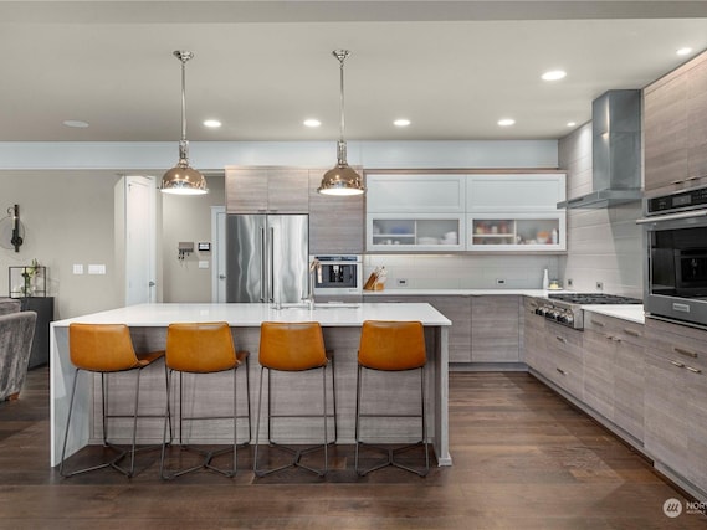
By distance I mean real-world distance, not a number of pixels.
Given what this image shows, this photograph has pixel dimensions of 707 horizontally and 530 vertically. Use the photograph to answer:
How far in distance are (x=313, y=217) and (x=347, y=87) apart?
1872 mm

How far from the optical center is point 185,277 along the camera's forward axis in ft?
25.1

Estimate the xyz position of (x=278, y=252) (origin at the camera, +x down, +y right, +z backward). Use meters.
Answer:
(-0.14, -0.83, -5.43)

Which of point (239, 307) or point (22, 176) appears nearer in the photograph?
point (239, 307)

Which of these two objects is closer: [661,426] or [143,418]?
[661,426]

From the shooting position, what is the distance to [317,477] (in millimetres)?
2811

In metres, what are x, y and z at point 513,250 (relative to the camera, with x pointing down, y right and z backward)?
(-0.17, 1.84, -5.56)

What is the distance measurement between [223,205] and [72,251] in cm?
227

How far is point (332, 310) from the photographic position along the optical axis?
11.8ft

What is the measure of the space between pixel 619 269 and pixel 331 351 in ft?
9.62

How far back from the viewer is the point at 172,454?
3149 mm

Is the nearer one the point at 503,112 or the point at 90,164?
the point at 503,112

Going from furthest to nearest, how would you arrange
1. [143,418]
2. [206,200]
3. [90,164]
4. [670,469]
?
[206,200] → [90,164] → [143,418] → [670,469]

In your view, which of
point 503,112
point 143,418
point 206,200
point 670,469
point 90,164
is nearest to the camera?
point 670,469

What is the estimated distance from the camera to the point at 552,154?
18.5ft

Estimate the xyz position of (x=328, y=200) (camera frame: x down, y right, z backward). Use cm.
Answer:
(-73, -28, -550)

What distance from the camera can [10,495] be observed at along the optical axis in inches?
103

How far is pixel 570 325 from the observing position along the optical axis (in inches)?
154

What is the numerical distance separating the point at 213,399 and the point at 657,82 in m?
3.43

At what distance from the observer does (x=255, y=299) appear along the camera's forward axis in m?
5.35

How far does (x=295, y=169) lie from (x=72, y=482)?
370 centimetres

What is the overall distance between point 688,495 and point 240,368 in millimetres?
2681

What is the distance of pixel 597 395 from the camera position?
3593mm
